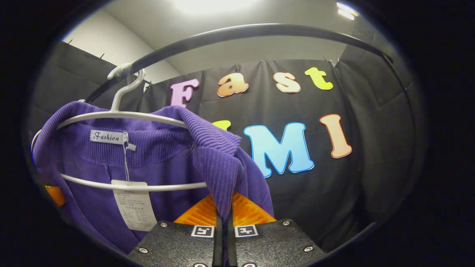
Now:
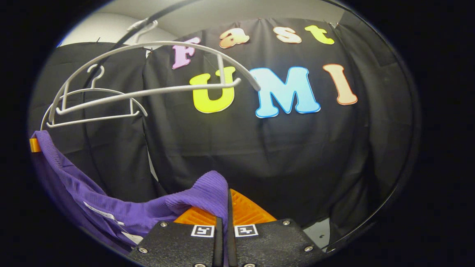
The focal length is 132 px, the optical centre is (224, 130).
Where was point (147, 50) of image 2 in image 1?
[146, 83]
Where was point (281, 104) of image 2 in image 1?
[275, 165]
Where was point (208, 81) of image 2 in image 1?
hidden
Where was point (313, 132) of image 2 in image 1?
[305, 189]
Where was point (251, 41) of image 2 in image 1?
[250, 90]
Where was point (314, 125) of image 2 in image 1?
[307, 182]
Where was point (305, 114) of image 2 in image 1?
[298, 173]
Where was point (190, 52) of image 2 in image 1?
[187, 97]
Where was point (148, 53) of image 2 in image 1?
[146, 87]
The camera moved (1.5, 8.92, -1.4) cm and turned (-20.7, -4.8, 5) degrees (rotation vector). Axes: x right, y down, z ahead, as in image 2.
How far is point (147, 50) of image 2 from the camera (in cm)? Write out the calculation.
In image 1: (146, 83)
Lens distortion: too large to triangulate
Estimated depth: about 99.7 cm
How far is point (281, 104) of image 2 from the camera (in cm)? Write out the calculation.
In image 1: (275, 165)
Lens distortion: too large to triangulate
Estimated depth: about 58.9 cm
